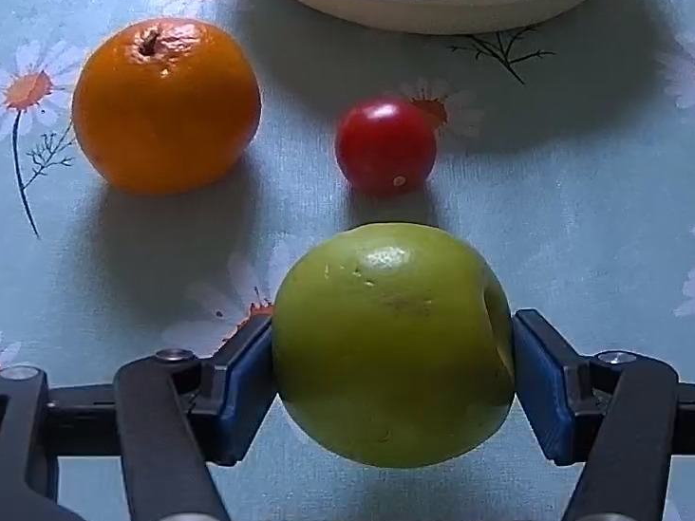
**Question:** If the camera pans right, will the orange at x=168, y=95 drift toward the middle of the frame?
**Answer:** No.

**Question:** If the picture were mirrored top-to-bottom, would the orange at x=168, y=95 then sit nearer the bottom edge than the green apple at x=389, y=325?
**Answer:** Yes.

**Question:** Going straight to the orange at x=168, y=95 from the green apple, does the wrist move toward the image's right or left side?
**Answer:** Left.

**Question:** Ranking the objects by how close they appear to the image's bottom edge, closest first, does the orange at x=168, y=95 rank above the green apple?
**Answer:** No.

**Question:** Stretching a string straight from the camera to each, which of the orange at x=168, y=95 or the green apple needs more string?
**Answer:** The orange.

